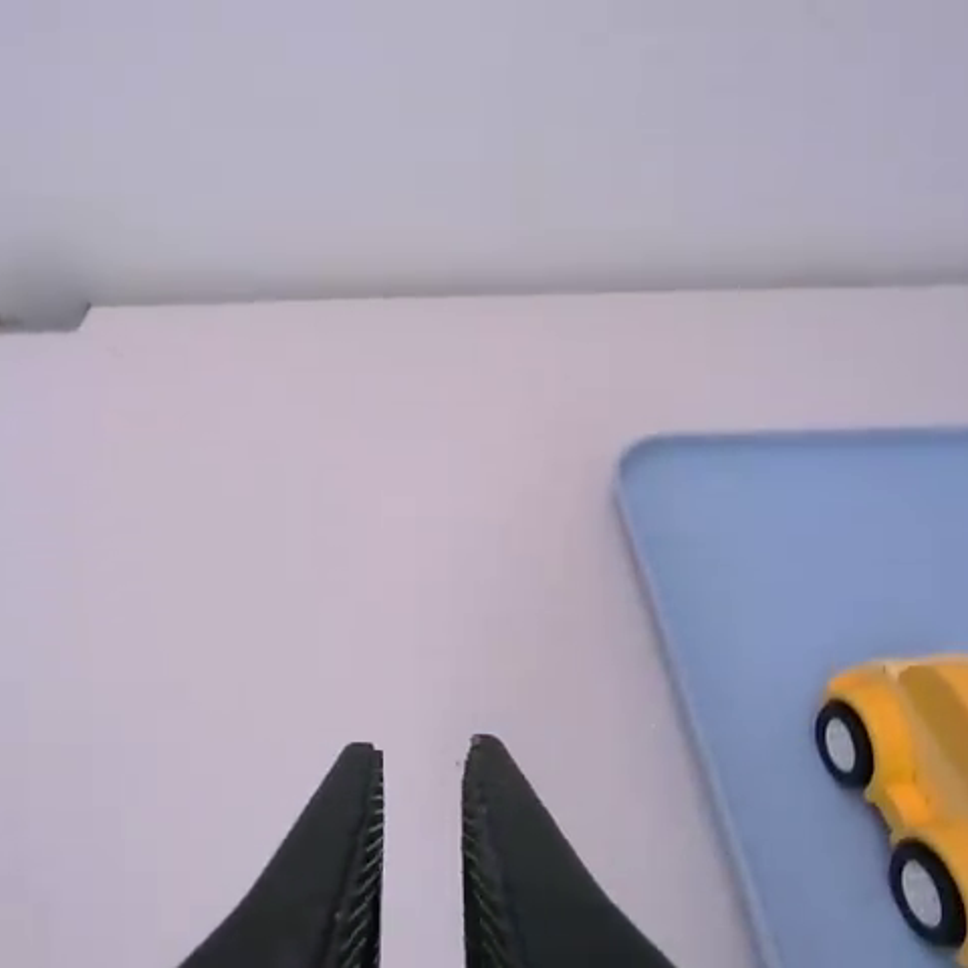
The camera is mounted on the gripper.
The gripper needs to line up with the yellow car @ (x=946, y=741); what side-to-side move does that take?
right: 0.156 m

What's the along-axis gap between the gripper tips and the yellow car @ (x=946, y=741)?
0.107 m

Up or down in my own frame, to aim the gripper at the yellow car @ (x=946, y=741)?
down

